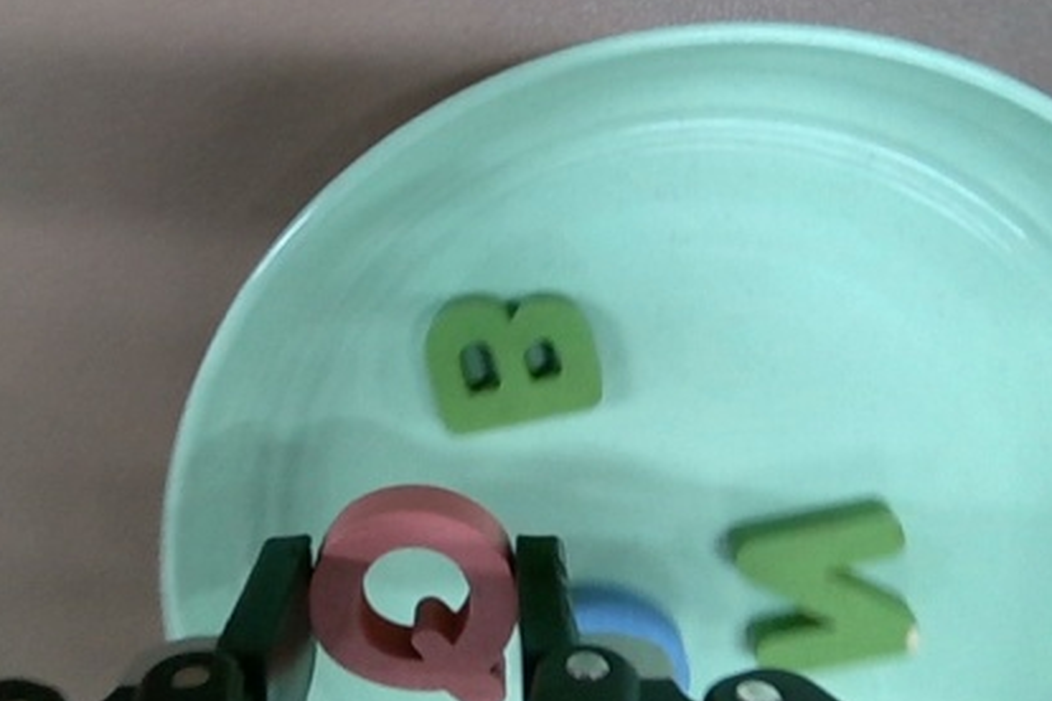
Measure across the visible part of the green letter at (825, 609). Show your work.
Actual size: about 3.0 cm
Edges: (806, 508), (836, 665)
Size in pixels = sqrt((836 - 806)^2 + (665 - 508)^2) = 160 px
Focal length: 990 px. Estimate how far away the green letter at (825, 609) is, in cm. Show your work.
Distance from the camera = focal length * actual size / size in pixels = 990 * 3.0 / 160 = 18.6 cm
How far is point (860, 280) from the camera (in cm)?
18.0
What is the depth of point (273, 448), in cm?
18.4
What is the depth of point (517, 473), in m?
0.19
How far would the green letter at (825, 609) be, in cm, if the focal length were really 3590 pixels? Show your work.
Distance from the camera = focal length * actual size / size in pixels = 3590 * 3.0 / 160 = 67.3 cm
